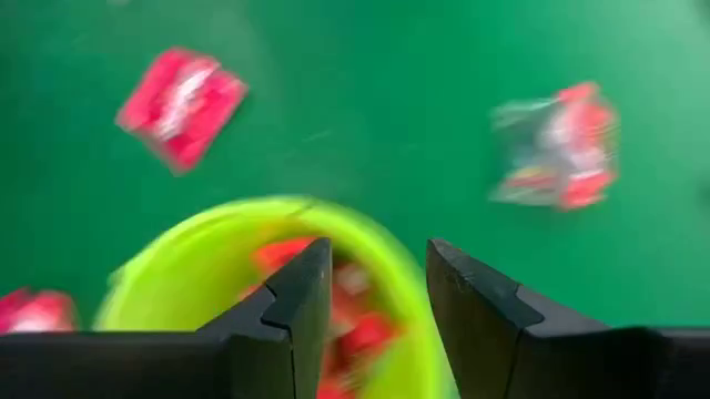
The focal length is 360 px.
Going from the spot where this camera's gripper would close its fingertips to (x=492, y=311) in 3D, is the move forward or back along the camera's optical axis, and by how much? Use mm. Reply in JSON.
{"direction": "back", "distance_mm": 42}

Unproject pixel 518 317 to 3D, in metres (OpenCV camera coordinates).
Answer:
(0.028, 0.021, 0.062)

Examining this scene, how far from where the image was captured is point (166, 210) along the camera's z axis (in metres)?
0.283

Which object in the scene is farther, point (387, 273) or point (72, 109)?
point (72, 109)

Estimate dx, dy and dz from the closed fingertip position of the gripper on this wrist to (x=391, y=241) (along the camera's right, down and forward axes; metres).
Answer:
(0.016, 0.012, 0.145)

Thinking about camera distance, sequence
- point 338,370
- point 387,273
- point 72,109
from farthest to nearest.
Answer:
point 72,109 > point 338,370 > point 387,273

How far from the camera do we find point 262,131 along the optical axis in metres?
0.278

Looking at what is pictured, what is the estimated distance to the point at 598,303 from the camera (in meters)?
0.230

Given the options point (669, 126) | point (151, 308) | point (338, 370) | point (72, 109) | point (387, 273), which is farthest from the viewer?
point (72, 109)

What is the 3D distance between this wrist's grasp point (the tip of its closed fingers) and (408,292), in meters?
0.039

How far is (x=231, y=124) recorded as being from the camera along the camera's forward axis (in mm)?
283

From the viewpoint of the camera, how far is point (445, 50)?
26.4 cm

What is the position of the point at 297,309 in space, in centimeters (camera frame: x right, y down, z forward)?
(-1.0, 2.0, 6.4)

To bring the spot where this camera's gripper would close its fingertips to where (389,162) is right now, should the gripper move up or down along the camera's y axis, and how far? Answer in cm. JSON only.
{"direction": "up", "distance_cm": 4.4}

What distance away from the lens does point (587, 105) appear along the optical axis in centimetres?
22.5

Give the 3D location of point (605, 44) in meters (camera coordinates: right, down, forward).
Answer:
(0.175, -0.106, 0.247)

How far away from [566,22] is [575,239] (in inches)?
6.02

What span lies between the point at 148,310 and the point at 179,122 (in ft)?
0.541

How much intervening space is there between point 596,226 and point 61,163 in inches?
16.35

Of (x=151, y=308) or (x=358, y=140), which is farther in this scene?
(x=358, y=140)

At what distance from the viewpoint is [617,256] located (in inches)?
9.11

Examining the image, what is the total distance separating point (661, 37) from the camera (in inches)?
9.52

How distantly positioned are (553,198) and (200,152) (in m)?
0.256

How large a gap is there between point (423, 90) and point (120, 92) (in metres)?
0.250

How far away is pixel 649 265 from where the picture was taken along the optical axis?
0.228 m

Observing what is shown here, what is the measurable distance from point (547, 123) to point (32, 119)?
0.415 meters
